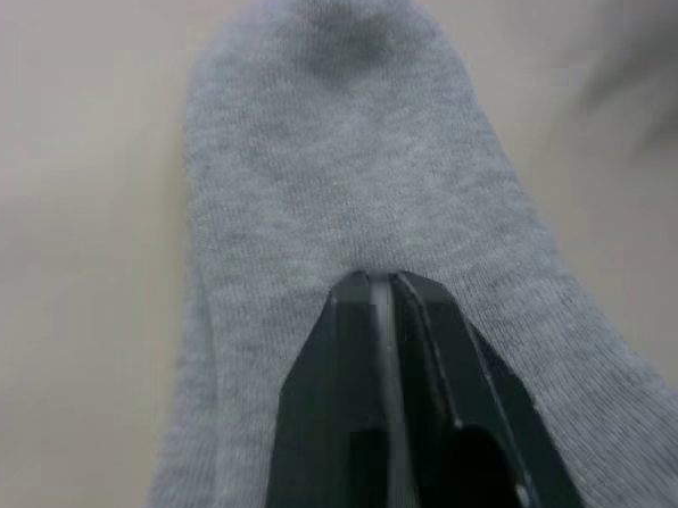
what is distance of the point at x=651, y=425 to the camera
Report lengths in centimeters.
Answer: The point at x=651, y=425 sits about 7.6 centimeters away.
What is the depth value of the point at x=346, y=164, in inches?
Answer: Its depth is about 4.3 inches.
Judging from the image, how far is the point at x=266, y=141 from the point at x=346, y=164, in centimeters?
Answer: roughly 2.0 centimeters
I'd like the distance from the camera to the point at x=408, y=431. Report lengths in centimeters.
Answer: It's 7.1 centimeters away.
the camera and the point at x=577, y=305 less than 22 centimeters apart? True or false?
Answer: true
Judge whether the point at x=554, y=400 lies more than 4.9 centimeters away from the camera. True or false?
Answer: true
